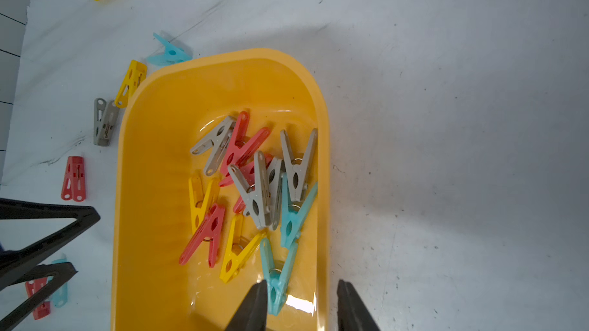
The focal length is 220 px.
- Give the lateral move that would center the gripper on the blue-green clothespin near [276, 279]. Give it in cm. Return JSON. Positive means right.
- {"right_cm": -2.3}
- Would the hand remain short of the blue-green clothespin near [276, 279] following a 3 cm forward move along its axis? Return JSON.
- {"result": true}
